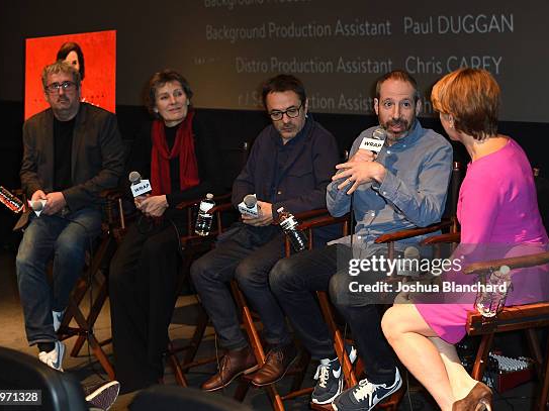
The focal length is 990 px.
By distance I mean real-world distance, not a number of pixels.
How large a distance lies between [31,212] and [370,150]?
2.01 m

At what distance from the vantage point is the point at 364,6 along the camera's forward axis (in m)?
5.29

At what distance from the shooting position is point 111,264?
15.0 feet

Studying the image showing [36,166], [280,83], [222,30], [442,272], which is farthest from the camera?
[222,30]

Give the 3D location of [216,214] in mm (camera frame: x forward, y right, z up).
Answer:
(4701, -274, -43)

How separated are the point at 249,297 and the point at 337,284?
54 cm

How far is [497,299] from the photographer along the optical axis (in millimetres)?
3302

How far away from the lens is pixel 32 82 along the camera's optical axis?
725cm

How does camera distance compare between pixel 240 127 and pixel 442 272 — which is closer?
pixel 442 272

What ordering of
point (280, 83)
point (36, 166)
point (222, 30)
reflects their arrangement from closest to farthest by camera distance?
point (280, 83), point (36, 166), point (222, 30)

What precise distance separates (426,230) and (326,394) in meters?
0.79

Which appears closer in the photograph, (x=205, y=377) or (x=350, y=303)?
(x=350, y=303)

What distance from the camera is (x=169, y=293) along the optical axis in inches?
177

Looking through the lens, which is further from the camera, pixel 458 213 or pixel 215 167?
pixel 215 167

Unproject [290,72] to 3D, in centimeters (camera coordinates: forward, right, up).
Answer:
(570, 9, 77)

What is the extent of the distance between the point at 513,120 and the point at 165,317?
187 cm

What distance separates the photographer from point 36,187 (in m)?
5.07

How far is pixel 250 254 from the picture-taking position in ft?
14.1

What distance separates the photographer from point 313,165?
4343 mm

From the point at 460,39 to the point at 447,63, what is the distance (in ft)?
0.44

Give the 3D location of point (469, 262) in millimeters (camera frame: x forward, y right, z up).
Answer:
(3357, 664, -193)

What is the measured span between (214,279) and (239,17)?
2.22 metres

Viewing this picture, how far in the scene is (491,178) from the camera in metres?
3.27
